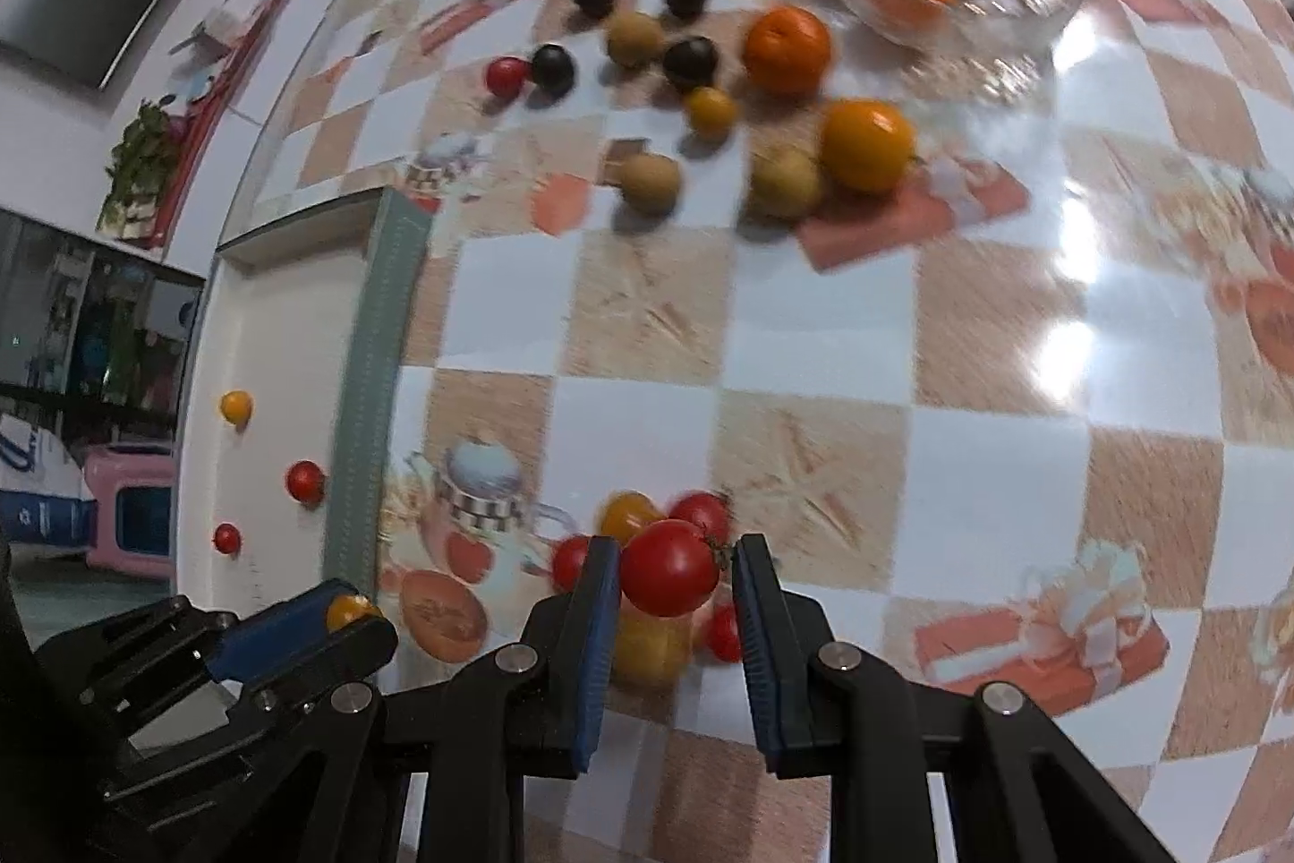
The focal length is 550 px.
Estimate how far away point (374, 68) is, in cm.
30.8
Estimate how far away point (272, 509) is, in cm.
25.9
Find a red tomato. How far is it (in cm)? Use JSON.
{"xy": [669, 565], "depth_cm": 11.5}
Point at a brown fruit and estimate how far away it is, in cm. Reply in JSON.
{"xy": [634, 40], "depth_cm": 20.9}
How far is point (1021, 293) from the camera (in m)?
0.163
